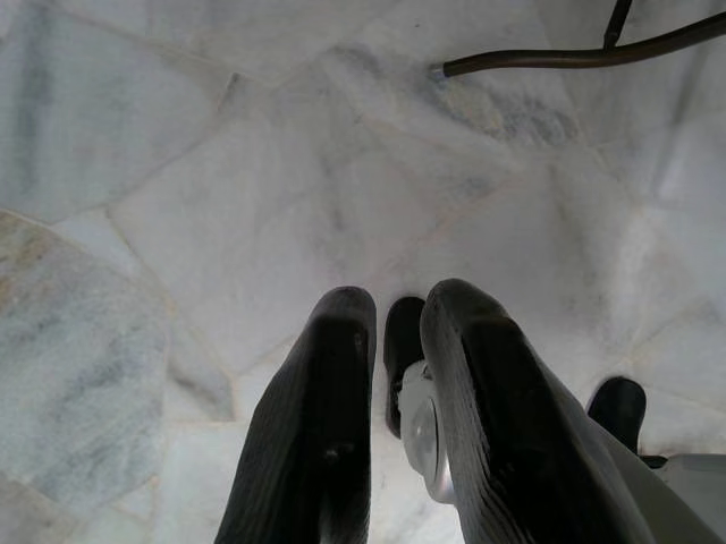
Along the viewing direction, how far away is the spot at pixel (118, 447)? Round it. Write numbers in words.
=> twenty-six inches
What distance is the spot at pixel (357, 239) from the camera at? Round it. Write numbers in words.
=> twenty-seven inches
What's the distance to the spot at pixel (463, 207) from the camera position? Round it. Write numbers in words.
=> twenty-seven inches
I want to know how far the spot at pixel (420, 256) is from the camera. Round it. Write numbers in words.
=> twenty-seven inches
